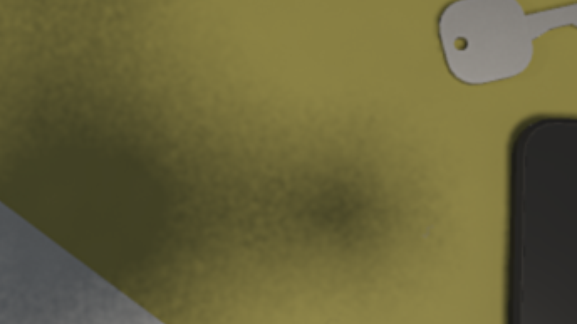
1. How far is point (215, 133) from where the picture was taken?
Approximately 10.1 inches.
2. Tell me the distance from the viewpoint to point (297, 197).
Depth: 10.1 inches.
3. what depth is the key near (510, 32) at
Close to 10.2 inches.
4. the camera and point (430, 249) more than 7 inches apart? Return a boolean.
True
